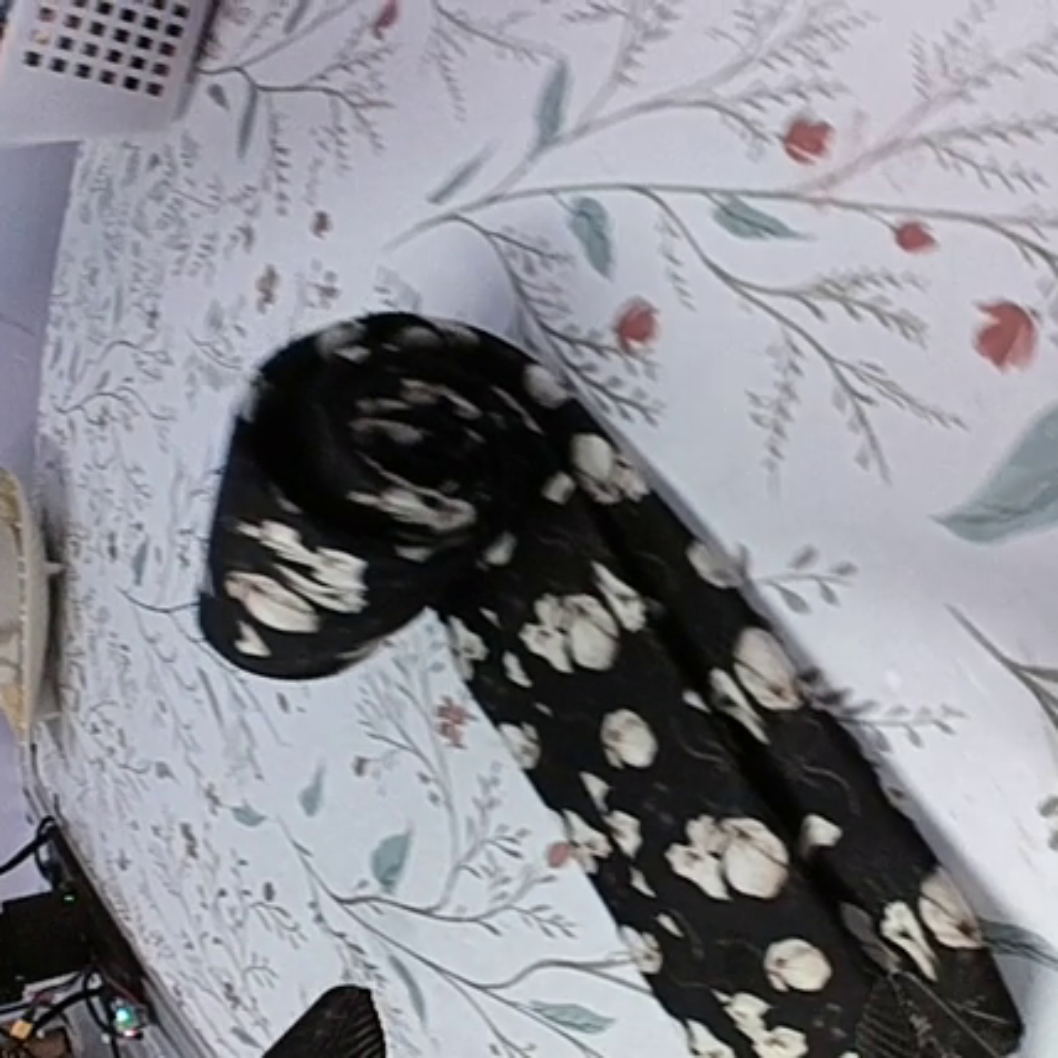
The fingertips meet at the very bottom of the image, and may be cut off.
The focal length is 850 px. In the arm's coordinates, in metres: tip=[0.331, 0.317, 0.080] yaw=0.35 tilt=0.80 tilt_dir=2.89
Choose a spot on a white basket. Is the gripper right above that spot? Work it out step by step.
White basket: at (87, 67)
Going straight down, the gripper lands at: (846, 871)
Error right in the image ≈ -0.299 m
Error up in the image ≈ 0.289 m
Image right, in the arm's axes = (cos(yaw), sin(yaw)) = (cos(0.35), sin(0.35)) = (0.939, 0.343)
Image up, in the arm's axes = (-sin(yaw), cos(yaw)) = (-0.343, 0.939)
Move = error right × image right + error up × image up = -0.299 × (0.939, 0.343) + 0.289 × (-0.343, 0.939) = (-0.380, 0.169) m
New position = tip + move = (0.331, 0.317) + (-0.380, 0.169) = (-0.049, 0.486) m
Distance to move = √((-0.380)² + 0.169²) = 0.416 m
Lined up (within 0.02 m)? 0.416 ≥ 0.02, so no
